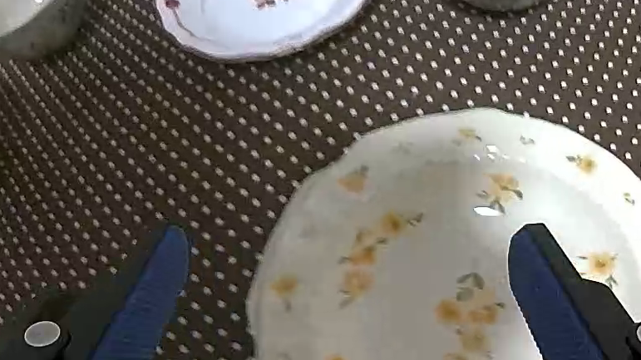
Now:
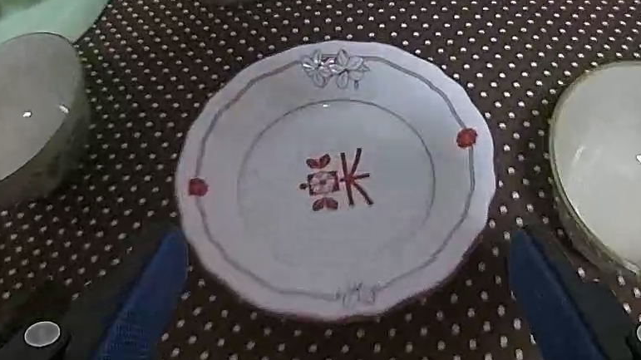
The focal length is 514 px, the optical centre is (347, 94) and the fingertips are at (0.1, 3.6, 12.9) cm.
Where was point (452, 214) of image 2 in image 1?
out of view
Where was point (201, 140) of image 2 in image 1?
out of view
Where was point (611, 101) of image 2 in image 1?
out of view
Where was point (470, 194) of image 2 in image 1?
out of view
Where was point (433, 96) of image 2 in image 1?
out of view
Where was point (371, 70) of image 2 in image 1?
out of view
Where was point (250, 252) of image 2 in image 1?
[214, 33]
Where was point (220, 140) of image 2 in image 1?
out of view
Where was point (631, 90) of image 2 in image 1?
out of view
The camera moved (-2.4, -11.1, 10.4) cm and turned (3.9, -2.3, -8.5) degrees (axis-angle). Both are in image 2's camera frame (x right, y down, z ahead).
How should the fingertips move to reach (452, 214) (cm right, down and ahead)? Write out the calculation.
Match in image 1: out of view, so can't triangulate
Depth ~ 25.3 cm
Right of the camera ~ 5.4 cm
Down from the camera ~ 6.1 cm
From the fingertips = (right, down, depth) - fingertips = (5.4, 6.1, 25.3) - (0.1, 3.6, 12.9) = (5.3, 2.5, 12.4) cm
If I closed now, would that point be between the fingertips? no
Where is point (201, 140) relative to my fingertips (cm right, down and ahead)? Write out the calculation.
Match in image 1: out of view, so can't triangulate
Depth ~ 28.5 cm
Right of the camera ~ -8.3 cm
Down from the camera ~ 2.6 cm
From the fingertips = (right, down, depth) - fingertips = (-8.3, 2.6, 28.5) - (0.1, 3.6, 12.9) = (-8.4, -1.0, 15.6) cm
If I closed now, would that point be between the fingertips? no
